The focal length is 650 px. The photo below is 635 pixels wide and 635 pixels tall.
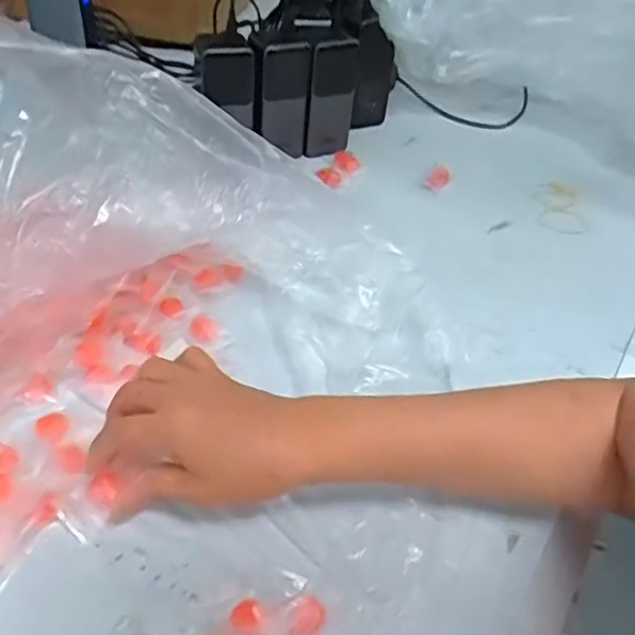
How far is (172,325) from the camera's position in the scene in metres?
0.52

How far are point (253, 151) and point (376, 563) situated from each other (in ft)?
0.94

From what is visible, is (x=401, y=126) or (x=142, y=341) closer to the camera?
(x=142, y=341)

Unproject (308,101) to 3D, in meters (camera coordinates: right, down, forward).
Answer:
(-0.010, -0.245, 0.739)

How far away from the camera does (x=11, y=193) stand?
0.37 metres

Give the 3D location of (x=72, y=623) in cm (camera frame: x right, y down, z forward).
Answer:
(-13.4, 16.7, 35.5)

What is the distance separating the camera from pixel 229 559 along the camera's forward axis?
0.39 m

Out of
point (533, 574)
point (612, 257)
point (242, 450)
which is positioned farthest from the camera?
point (612, 257)

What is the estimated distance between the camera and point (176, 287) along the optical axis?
21.76 inches

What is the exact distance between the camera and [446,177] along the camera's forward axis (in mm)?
771

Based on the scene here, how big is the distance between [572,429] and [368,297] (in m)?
0.21

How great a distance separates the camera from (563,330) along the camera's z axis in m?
0.57

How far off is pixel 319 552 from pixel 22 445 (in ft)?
0.69

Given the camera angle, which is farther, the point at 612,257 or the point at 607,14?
the point at 607,14

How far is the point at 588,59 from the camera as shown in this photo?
0.81 meters

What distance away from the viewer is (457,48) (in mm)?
851

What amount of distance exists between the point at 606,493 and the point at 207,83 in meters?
0.55

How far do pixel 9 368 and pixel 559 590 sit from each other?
38.3 centimetres

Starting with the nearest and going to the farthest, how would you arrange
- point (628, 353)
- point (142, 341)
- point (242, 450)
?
1. point (242, 450)
2. point (142, 341)
3. point (628, 353)

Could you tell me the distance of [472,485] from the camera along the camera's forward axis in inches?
15.16

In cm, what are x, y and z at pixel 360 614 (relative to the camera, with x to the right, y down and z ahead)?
(2.4, 16.8, 36.8)

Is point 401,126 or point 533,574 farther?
point 401,126

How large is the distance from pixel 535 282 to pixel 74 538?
45.7 centimetres
